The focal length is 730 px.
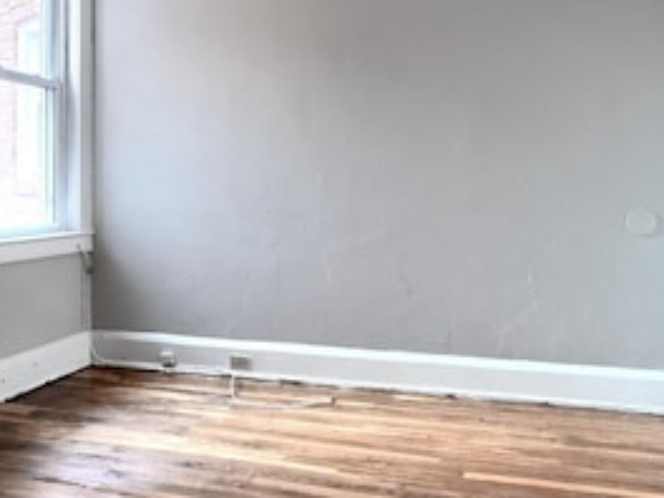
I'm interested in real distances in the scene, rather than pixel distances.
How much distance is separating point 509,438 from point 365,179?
4.67ft

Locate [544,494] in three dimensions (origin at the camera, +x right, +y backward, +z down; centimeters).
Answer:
(72, -269, 83)

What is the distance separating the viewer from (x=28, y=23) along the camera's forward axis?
3.84 metres

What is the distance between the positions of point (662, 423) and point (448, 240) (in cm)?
124

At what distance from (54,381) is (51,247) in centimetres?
72

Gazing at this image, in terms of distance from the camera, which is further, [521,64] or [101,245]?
[101,245]

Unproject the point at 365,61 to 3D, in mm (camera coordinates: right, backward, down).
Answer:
(172, -3757, -994)

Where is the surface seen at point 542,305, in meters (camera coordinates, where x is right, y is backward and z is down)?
(1.01, -3.68, 0.26)

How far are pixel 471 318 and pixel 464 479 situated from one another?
1109mm

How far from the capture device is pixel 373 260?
12.7 feet

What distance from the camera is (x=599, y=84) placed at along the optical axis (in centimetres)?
350

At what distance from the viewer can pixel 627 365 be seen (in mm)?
3606

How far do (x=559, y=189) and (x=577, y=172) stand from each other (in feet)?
0.38

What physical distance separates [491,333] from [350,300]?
0.73 m

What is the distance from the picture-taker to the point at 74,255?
410 cm

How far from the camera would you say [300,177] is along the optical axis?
3926mm

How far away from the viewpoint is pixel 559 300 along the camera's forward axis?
12.0 ft

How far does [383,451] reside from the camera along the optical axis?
3.06m

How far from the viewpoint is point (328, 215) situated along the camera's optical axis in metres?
3.91
